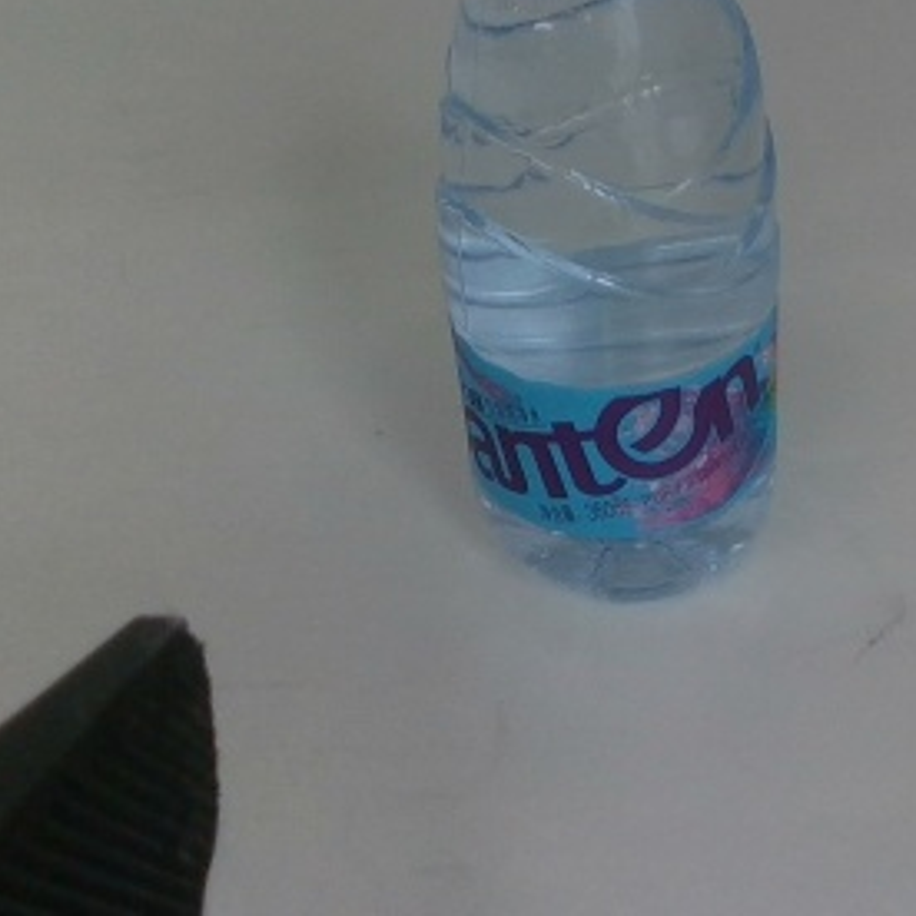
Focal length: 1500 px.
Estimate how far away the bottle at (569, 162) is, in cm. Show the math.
Physical span ≈ 6.0 cm
Endpoints: (443, 162), (771, 162)
Span in the image = 771 − 443 = 328 px
Depth = focal length × physical span / span in the image = 1500 × 6.0 / 328 = 27.4 cm
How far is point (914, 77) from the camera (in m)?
0.502
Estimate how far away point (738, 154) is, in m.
0.266
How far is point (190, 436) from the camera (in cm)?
37.6
